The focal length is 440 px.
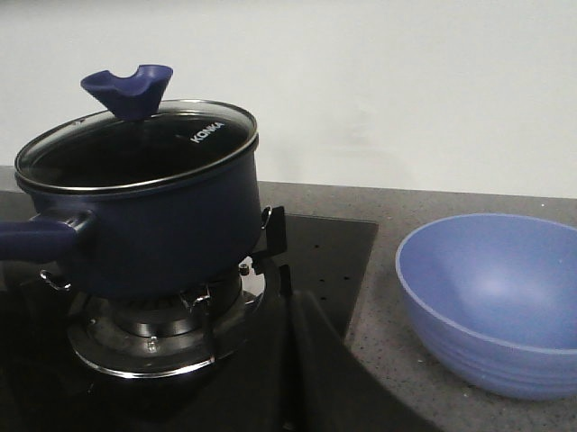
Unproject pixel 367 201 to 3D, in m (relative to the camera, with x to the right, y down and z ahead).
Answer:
(0.094, -0.007, 0.549)

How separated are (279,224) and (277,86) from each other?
22.8 cm

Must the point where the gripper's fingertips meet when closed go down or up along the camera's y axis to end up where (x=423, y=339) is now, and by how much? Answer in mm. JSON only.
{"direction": "down", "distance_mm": 54}

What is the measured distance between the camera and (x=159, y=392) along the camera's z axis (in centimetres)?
30.4

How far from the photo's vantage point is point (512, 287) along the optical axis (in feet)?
1.129

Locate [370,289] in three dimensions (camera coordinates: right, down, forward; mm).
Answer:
(70, 74, 394)

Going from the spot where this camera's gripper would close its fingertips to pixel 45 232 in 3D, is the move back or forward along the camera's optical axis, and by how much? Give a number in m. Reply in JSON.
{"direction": "forward", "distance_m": 0.120}

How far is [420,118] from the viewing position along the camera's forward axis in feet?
1.749

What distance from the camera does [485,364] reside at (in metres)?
0.245

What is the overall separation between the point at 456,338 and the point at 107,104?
0.870 feet

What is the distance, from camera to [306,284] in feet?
1.307

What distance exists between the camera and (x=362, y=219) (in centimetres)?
50.8

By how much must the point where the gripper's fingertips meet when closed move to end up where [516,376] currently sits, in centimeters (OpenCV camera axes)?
(12.0, 6.0, 12.2)

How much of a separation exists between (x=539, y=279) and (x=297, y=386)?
0.982 feet

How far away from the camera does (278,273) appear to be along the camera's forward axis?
0.403 metres

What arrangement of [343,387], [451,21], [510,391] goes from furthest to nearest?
[451,21], [510,391], [343,387]

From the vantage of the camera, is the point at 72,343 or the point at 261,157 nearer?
the point at 72,343

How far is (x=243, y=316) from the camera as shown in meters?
0.356

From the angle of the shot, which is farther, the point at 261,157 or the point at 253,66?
the point at 261,157

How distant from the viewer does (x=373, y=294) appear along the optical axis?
1.271ft

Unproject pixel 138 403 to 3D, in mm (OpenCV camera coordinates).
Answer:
(-103, 132, 298)

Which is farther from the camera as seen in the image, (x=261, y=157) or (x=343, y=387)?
(x=261, y=157)

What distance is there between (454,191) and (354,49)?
0.217 metres

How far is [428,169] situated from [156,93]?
1.211 ft

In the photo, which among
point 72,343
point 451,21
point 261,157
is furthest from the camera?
point 261,157

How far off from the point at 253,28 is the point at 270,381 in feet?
1.728

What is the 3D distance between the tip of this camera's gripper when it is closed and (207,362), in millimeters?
227
